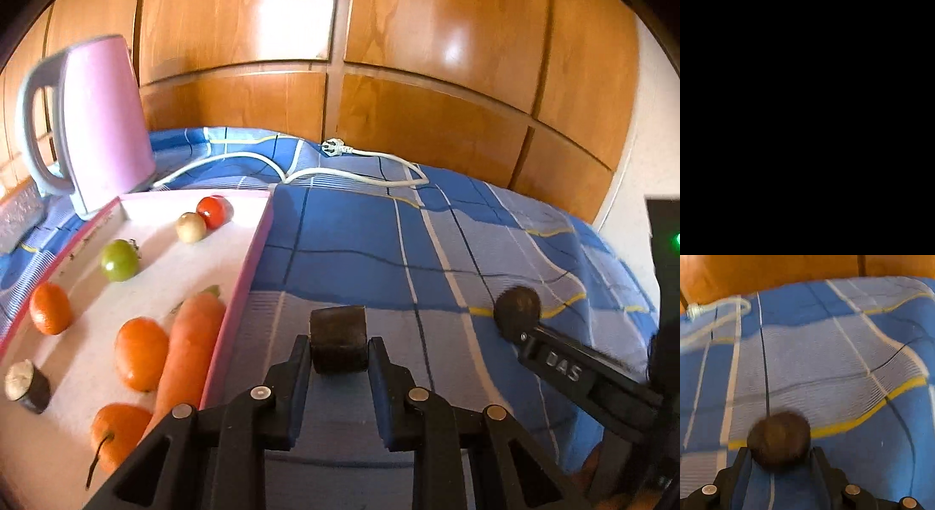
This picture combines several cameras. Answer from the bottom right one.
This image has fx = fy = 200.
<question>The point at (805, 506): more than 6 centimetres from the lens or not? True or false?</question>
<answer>True</answer>
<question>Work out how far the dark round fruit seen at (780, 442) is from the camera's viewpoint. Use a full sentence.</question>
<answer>The picture puts the dark round fruit seen at (780, 442) at a depth of 10.5 centimetres.</answer>
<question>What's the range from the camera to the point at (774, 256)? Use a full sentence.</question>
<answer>From the look of it, the point at (774, 256) is 31.9 centimetres from the camera.</answer>
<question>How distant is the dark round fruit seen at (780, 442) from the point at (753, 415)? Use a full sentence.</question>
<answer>Measured point to point, the point at (753, 415) and the dark round fruit seen at (780, 442) are 5.8 centimetres apart.</answer>
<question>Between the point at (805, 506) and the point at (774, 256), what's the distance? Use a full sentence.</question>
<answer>The estimated distance from the point at (774, 256) to the point at (805, 506) is 39.0 centimetres.</answer>
